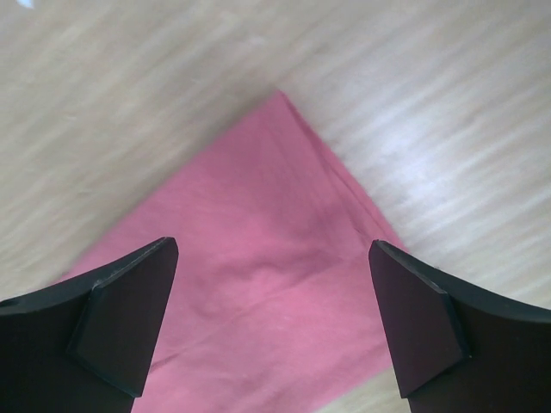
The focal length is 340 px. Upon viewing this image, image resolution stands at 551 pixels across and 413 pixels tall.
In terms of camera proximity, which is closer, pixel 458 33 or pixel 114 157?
pixel 458 33

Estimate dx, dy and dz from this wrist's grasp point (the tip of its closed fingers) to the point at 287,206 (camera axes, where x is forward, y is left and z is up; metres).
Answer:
(0.116, -0.012, 0.018)

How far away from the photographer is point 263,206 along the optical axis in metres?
0.268

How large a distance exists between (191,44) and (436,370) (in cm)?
24.6

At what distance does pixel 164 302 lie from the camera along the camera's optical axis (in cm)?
13.5

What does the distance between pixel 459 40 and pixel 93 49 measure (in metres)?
0.262

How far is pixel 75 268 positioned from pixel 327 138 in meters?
0.240

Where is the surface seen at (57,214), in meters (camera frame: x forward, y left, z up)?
(0.286, 0.188, -0.007)

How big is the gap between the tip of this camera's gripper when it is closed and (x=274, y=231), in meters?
0.123

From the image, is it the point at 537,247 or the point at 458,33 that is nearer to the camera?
the point at 458,33

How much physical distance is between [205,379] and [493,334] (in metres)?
0.306

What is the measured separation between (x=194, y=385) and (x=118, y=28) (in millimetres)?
310

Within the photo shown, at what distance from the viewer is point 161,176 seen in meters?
0.269

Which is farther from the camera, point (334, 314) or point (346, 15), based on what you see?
point (334, 314)

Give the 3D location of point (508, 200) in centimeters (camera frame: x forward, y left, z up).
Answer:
(25.0, -17.3, 0.4)

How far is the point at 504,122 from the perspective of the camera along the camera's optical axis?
23.7 cm

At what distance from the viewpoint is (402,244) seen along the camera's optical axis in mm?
265

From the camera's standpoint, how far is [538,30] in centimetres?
22.3

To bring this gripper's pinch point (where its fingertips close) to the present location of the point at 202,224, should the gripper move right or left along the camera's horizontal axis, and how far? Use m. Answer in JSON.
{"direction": "left", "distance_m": 0.058}

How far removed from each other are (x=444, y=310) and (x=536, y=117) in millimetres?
226

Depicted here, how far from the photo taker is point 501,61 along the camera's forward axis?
228 millimetres

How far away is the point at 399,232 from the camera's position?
0.263 meters

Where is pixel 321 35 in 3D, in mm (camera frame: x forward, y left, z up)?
(233, -31, 119)

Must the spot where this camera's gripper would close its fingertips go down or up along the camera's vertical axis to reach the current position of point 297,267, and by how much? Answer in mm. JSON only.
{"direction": "down", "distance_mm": 32}

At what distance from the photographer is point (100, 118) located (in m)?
0.262
